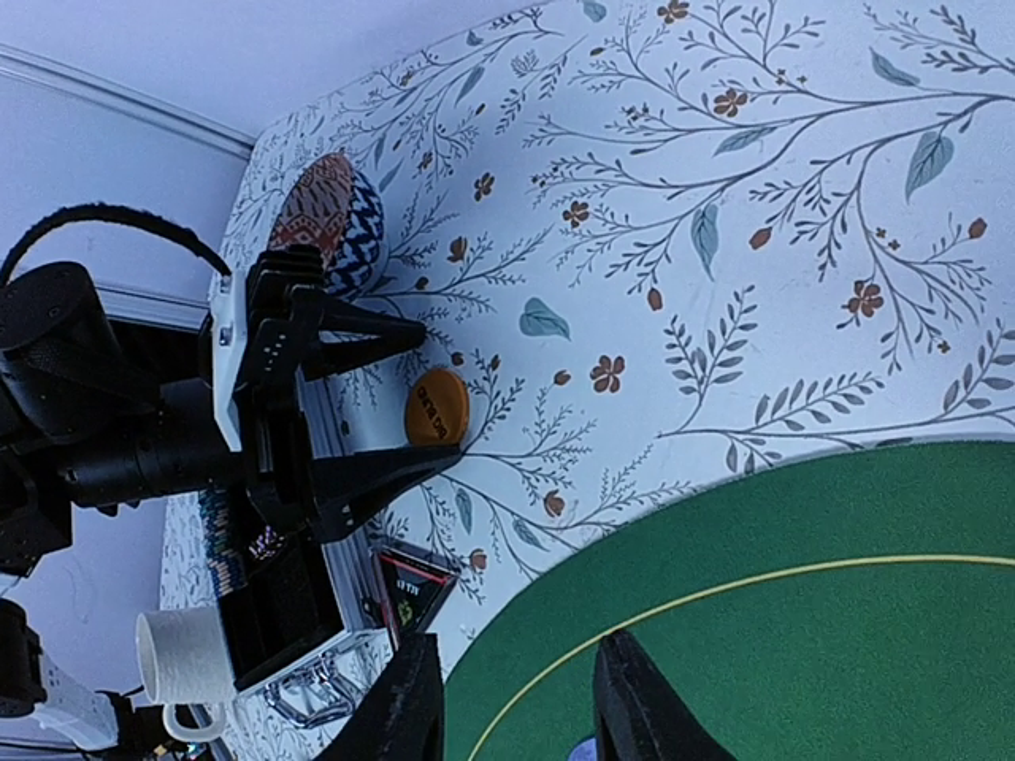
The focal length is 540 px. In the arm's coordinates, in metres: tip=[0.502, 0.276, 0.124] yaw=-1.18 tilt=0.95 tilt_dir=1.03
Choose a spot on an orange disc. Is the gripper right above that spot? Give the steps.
Orange disc: pixel (438, 400)
Spot straight below the gripper: (714, 584)
Error right in the picture ≈ -0.142 m
Error up in the picture ≈ 0.092 m
Picture right, in the arm's axes = (cos(yaw), sin(yaw)) = (cos(-1.18), sin(-1.18)) = (0.381, -0.925)
Picture up, in the arm's axes = (-sin(yaw), cos(yaw)) = (0.925, 0.381)
Move = error right × picture right + error up × picture up = -0.142 × (0.381, -0.925) + 0.092 × (0.925, 0.381) = (0.031, 0.166) m
Target = tip + move = (0.502, 0.276) + (0.031, 0.166) = (0.533, 0.442) m
Length of the move = √(0.031² + 0.166²) = 0.169 m
Lined up (within 0.02 m)? 0.169 ≥ 0.02, so no
